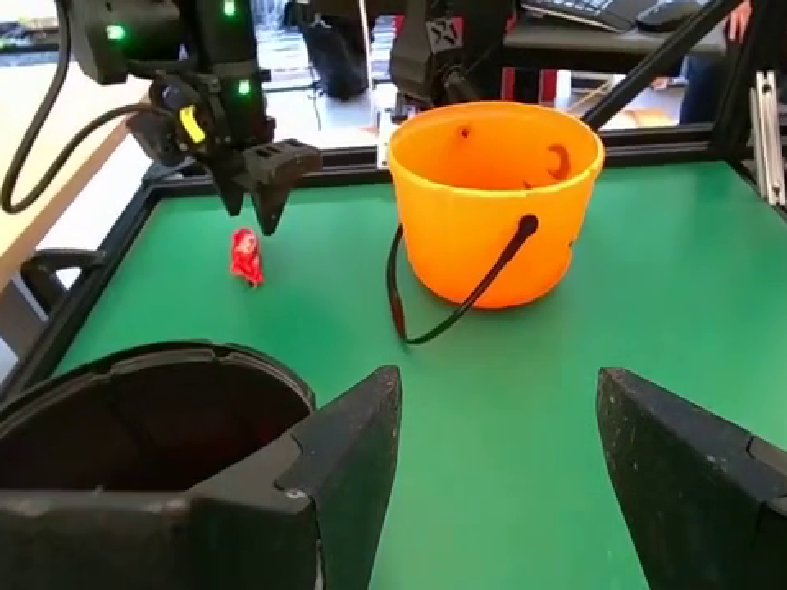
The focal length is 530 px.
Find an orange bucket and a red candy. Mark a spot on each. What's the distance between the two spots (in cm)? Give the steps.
Orange bucket: pixel (495, 163), depth ≈ 52.9 cm
Red candy: pixel (243, 240), depth ≈ 54.6 cm
Difference in the image plane ≈ 26.9 cm
Depth difference = 54.6 - 52.9 = 1.7 cm
Distance = sqrt(difference in the image plane^2 + depth difference^2) = sqrt(26.9^2 + 1.7^2) = 27.0 cm
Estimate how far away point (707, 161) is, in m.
0.67
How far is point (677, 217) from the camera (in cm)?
58.4
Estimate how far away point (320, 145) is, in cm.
72.6
